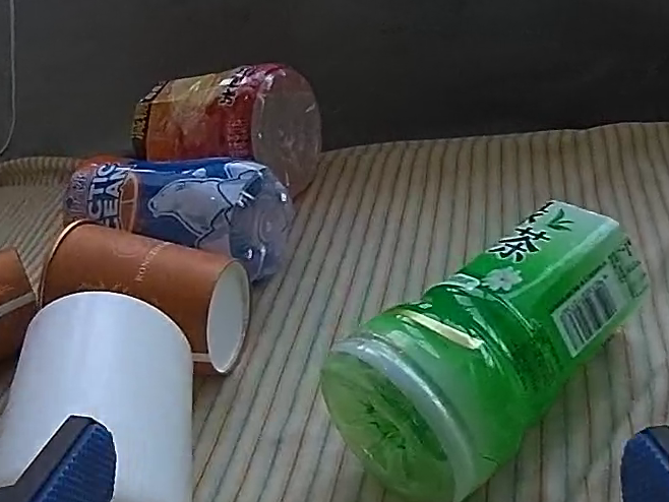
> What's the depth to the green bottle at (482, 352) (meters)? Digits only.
0.178
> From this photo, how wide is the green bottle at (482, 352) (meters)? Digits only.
0.054
